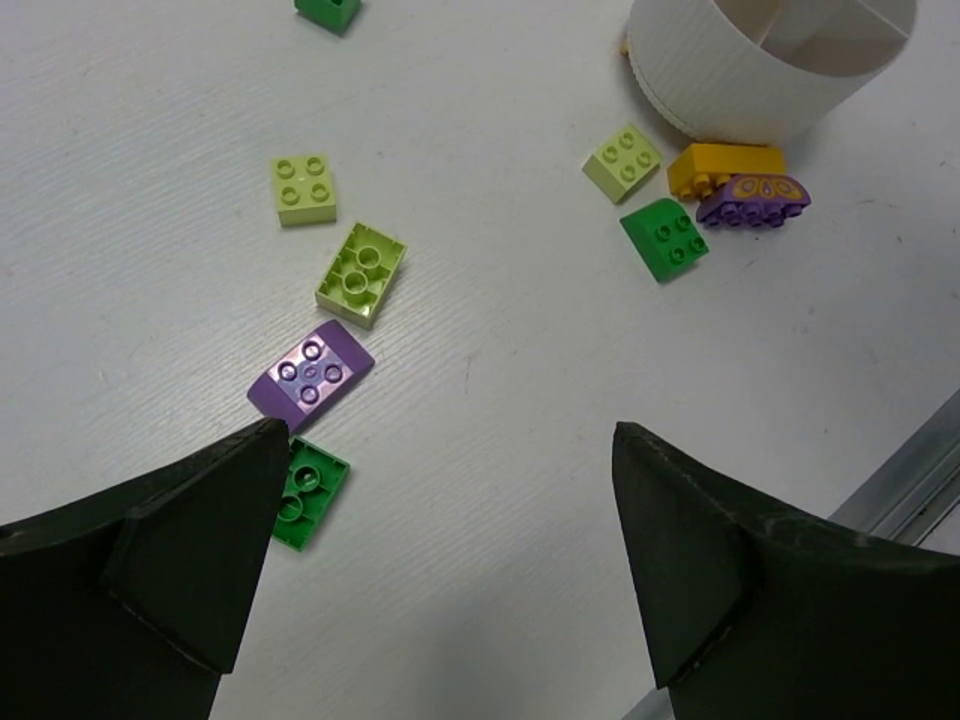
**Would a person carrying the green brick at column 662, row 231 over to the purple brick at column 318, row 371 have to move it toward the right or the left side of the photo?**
left

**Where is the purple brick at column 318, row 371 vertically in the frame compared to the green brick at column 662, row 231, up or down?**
down

